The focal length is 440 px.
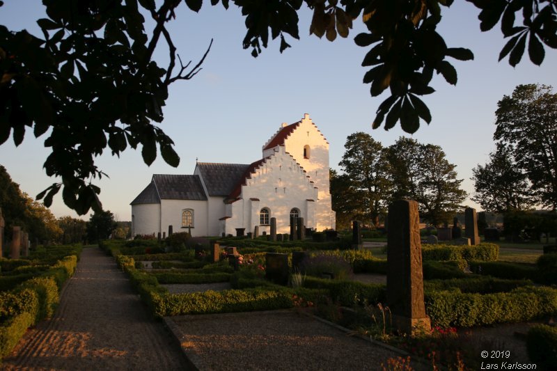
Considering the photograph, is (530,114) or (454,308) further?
(530,114)

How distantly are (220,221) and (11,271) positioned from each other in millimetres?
25619

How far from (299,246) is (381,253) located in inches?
149

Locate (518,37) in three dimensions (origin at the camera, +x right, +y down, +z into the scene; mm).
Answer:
(1088, -673, 2014)

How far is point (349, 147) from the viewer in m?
46.0

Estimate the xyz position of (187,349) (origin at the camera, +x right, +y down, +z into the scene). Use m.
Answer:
(-1.19, 2.13, 5.79)

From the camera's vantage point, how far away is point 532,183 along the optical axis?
32188 millimetres

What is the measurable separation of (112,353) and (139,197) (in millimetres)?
33407

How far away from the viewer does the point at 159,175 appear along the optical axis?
1569 inches

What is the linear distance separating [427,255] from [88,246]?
27.7 m

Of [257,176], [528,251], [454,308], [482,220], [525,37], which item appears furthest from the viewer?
[257,176]

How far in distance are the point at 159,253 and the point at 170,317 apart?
15.2m

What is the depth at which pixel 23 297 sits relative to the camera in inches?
286

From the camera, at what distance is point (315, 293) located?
28.5ft

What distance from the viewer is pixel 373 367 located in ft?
16.8

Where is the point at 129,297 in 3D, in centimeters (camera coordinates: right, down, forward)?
(-345, 259, 1024)

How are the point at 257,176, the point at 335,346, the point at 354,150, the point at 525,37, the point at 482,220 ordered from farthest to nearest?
the point at 354,150 > the point at 257,176 > the point at 482,220 > the point at 335,346 > the point at 525,37

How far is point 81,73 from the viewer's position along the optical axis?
242cm

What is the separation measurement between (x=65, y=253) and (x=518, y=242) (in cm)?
2262

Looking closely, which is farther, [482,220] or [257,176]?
[257,176]

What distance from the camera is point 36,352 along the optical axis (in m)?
5.91

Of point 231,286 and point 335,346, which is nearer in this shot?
point 335,346

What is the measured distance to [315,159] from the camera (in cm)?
4453
